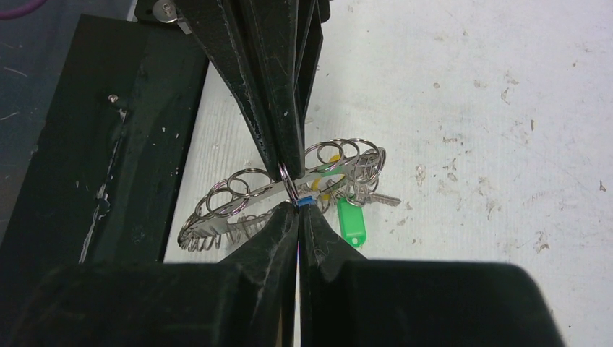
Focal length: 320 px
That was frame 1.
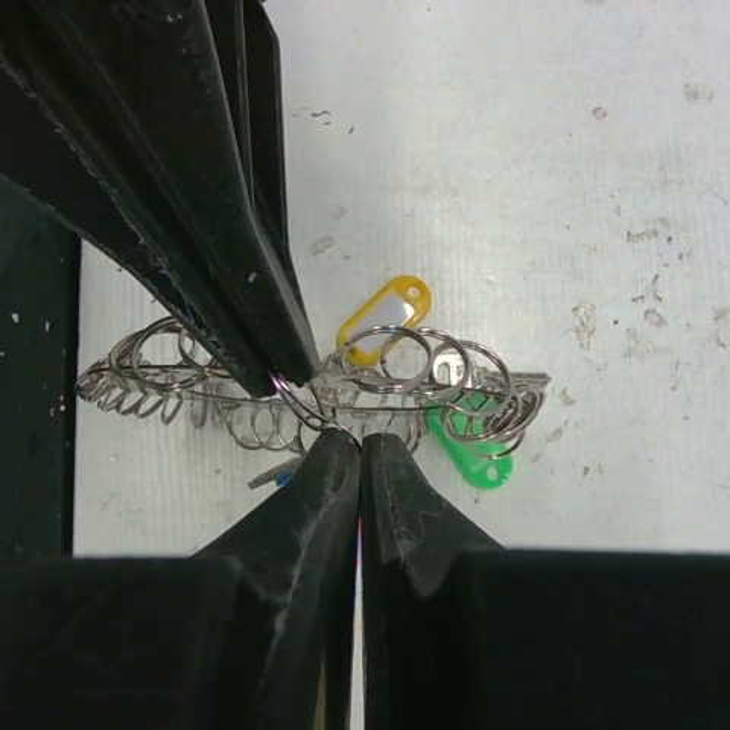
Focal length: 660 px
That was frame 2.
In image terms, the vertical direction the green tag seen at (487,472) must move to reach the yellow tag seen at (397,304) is up.
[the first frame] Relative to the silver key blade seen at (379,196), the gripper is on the left.
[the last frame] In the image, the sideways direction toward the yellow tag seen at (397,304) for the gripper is right.
